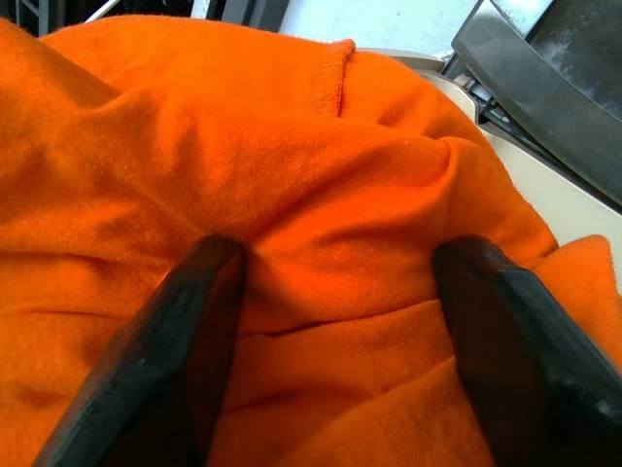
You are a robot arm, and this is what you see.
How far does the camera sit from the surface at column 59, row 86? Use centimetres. The surface at column 59, row 86 has a depth from the camera of 8.0 cm.
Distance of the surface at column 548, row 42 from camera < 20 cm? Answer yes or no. no
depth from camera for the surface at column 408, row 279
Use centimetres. From where the picture was taken, the surface at column 408, row 279 is about 9.4 cm away.
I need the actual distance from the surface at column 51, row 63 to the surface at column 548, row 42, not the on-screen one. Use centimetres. From the surface at column 51, row 63 to the surface at column 548, row 42 it is 39.8 cm.
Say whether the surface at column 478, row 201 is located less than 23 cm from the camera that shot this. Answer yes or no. yes
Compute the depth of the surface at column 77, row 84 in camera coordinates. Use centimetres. From the viewpoint of this photo, the surface at column 77, row 84 is 8.4 cm away.
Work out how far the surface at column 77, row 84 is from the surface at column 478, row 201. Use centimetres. The distance of the surface at column 77, row 84 from the surface at column 478, row 201 is about 9.6 cm.
